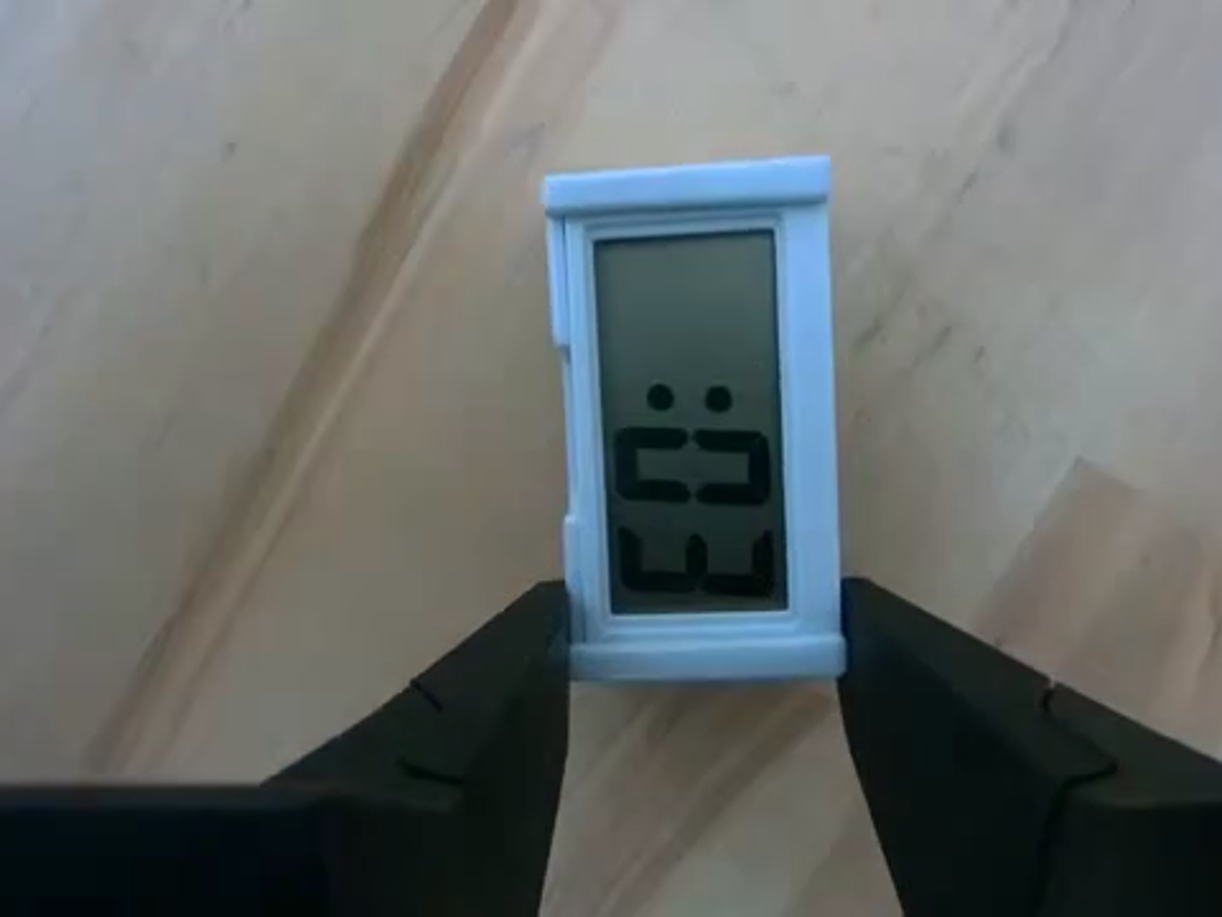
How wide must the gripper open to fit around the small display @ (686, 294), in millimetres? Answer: 21 millimetres
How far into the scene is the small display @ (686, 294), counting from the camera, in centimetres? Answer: 9.9 centimetres
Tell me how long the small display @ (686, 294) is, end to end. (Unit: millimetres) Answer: 45 millimetres
